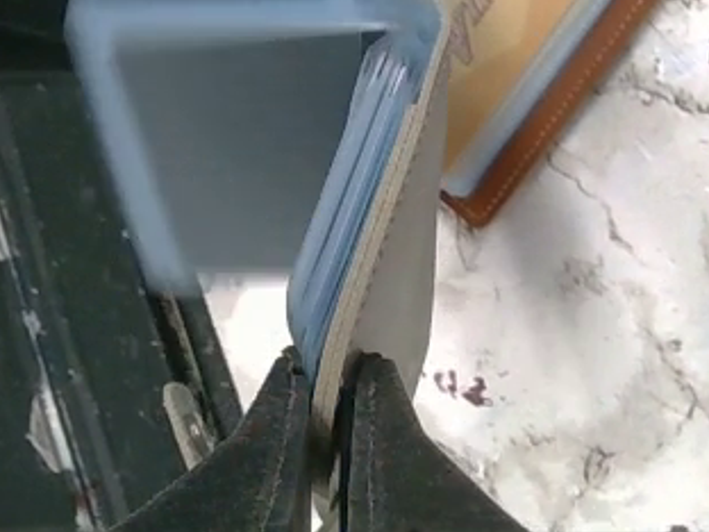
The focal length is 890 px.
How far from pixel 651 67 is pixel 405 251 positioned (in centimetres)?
16.9

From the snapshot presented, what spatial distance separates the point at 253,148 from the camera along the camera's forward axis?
17.2 cm

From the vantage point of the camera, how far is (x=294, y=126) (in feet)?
0.56

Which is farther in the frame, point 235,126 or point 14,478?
point 14,478

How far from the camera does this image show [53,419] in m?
0.39

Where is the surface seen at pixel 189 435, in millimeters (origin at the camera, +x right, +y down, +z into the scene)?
(-66, 68, 362)

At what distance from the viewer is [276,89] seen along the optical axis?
0.17 metres

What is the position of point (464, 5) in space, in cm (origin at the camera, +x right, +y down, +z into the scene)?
(3.7, -8.6, 29.3)

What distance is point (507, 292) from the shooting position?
0.30 m

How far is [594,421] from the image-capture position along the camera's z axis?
0.29 meters

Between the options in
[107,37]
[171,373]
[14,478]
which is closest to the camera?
[107,37]

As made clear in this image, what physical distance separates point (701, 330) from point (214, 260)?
0.17m

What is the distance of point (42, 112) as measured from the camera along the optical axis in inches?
15.50

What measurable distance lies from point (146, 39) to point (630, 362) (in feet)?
0.62

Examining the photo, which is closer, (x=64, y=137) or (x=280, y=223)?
(x=280, y=223)

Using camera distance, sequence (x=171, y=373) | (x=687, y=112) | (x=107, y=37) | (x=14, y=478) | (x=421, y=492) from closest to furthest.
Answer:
(x=421, y=492)
(x=107, y=37)
(x=687, y=112)
(x=171, y=373)
(x=14, y=478)

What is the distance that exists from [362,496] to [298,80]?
9.7 centimetres

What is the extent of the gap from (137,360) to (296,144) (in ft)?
0.74

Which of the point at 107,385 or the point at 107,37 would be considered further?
the point at 107,385

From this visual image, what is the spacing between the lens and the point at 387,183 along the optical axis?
137 mm

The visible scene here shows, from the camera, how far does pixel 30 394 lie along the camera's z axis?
1.293ft

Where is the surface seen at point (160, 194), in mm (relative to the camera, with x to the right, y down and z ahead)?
(-37, -14, 174)

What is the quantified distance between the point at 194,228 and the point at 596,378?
163 millimetres
